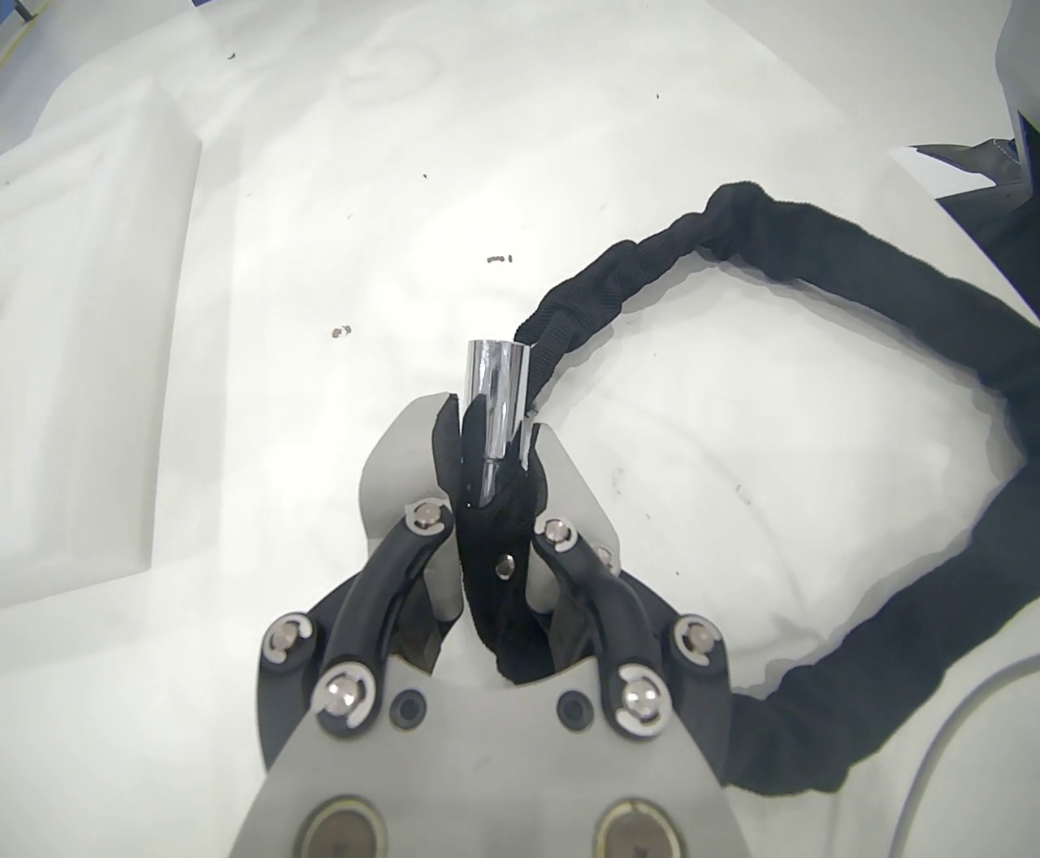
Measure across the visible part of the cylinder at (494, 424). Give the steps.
Actual span ≈ 5.0 cm
Edge pixels: (493, 496), (497, 340)
Span in the image = √((497 − 493)² + (496 − 340)²) = 156 px
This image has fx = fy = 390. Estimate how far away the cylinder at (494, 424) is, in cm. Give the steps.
Distance = focal length × actual span ÷ span in the image = 390 × 5.0 ÷ 156 = 12.5 cm
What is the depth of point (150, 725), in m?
0.124
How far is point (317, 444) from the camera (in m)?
0.157
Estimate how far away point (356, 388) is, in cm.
16.4
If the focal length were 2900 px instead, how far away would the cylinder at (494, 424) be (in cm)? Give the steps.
Distance = focal length × actual span ÷ span in the image = 2900 × 5.0 ÷ 156 = 92.9 cm
